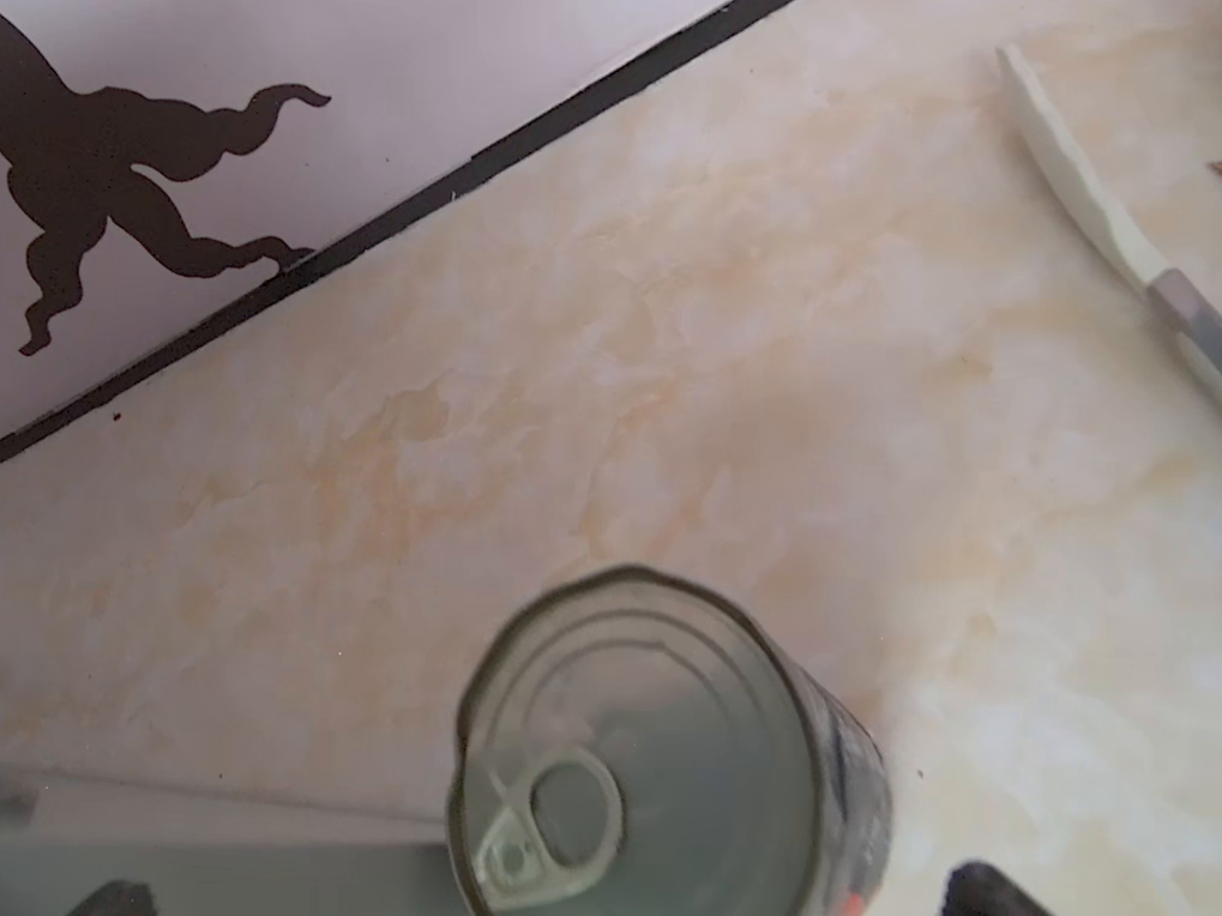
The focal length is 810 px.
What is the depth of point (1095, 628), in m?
0.21
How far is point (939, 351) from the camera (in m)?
0.25
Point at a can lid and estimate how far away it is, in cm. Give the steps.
Pixel: (637, 767)
Endpoints: (458, 732), (816, 854)
Span in the image = sqrt((816 - 458)**2 + (854 - 732)**2) = 378 px
Real span ~ 7.0 cm
Depth = focal length * real span / span in the image = 810 * 7.0 / 378 = 15.0 cm
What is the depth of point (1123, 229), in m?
0.21
